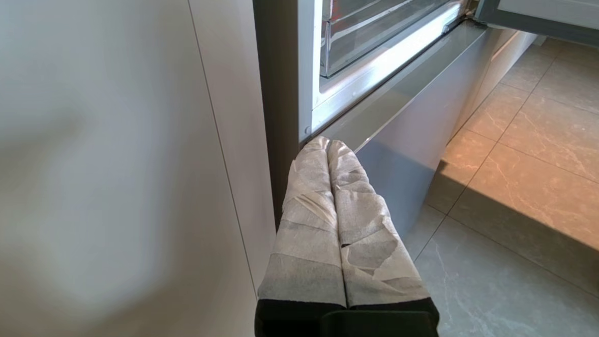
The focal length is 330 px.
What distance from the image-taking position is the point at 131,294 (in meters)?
0.325

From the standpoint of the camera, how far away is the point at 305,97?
0.384 metres

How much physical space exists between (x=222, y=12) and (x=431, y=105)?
47.2 centimetres

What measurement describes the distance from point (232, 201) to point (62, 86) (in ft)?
0.701

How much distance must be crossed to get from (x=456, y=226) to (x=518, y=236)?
22.3 centimetres

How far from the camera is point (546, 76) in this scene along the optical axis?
1944 millimetres

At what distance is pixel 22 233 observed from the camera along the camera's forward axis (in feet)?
0.716

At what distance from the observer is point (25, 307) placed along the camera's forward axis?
241 mm

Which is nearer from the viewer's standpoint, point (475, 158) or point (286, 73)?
point (286, 73)

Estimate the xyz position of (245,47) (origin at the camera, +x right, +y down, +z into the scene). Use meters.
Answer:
(-0.048, -0.107, 0.291)

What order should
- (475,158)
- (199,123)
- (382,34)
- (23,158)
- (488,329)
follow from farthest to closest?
(475,158) > (488,329) > (382,34) > (199,123) > (23,158)

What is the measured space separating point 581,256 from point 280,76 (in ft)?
4.495

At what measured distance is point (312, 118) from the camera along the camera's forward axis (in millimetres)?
421

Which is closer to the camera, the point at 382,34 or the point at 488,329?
the point at 382,34

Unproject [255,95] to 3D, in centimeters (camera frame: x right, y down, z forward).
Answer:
(-4.4, -7.3, 32.7)

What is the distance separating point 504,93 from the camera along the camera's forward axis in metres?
1.834

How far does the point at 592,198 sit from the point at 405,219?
37.66 inches

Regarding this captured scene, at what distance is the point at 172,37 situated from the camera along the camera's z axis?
23.4cm

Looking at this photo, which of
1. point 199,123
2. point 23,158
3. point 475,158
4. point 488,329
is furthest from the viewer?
point 475,158

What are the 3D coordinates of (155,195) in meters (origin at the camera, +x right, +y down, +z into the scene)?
(-0.132, 0.025, 0.298)

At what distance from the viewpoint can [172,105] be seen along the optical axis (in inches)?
10.38

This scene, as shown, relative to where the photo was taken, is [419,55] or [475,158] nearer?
[419,55]

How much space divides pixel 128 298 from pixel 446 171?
140.3 cm
